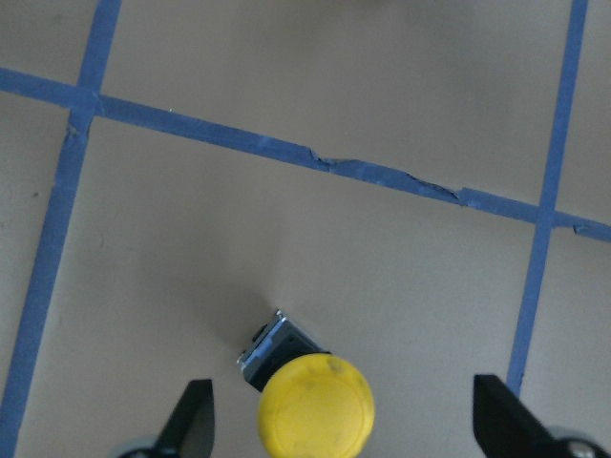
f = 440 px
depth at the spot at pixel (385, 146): 8.8 inches
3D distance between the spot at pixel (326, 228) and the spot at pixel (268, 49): 3.5 inches
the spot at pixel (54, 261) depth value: 7.7 inches
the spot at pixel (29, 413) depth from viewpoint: 7.6 inches
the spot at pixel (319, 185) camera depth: 8.5 inches
